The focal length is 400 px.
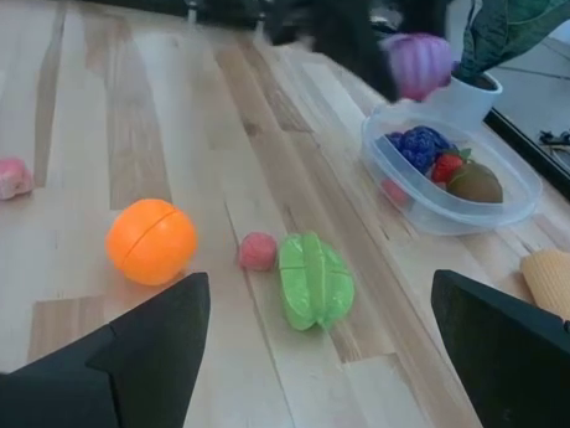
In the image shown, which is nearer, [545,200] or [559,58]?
[545,200]

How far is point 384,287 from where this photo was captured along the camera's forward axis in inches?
12.38

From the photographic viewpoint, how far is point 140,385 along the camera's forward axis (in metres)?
0.067

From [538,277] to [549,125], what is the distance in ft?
11.928

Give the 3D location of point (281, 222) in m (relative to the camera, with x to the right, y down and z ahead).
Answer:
(-0.003, 0.007, 0.336)

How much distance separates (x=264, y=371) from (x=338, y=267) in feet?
0.267

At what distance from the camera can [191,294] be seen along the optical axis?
0.090 metres

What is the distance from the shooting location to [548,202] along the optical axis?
49.0 centimetres

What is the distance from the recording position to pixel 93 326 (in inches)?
9.08

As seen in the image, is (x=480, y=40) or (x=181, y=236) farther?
(x=480, y=40)

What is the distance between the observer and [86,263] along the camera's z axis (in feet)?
0.850

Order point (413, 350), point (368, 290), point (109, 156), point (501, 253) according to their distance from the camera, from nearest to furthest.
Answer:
point (413, 350), point (368, 290), point (109, 156), point (501, 253)

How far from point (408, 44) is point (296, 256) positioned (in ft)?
0.545

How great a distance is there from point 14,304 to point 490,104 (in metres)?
0.542

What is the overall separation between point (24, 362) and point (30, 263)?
6.6cm

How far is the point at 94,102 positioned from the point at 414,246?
1.085 feet

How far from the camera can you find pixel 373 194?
402mm

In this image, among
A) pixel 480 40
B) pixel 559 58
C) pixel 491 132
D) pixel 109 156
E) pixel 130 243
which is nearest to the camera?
pixel 130 243

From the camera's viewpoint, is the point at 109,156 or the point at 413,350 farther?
the point at 109,156

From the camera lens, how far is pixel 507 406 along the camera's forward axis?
0.076m

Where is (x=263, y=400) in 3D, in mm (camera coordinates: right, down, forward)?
(-12, 105, 227)

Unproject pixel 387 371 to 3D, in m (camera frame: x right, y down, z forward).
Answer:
(0.067, 0.103, 0.261)

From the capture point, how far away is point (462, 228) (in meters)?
0.370
